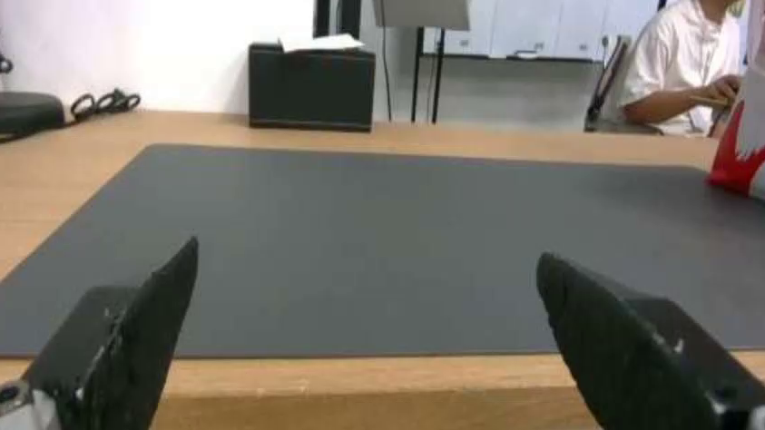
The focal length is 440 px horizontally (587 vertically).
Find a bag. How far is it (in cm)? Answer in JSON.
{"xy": [741, 154], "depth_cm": 54.0}
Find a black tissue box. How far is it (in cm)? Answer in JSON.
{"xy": [318, 89], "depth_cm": 68.6}
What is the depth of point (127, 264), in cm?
29.0
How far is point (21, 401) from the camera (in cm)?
7.6
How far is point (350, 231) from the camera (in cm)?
37.0
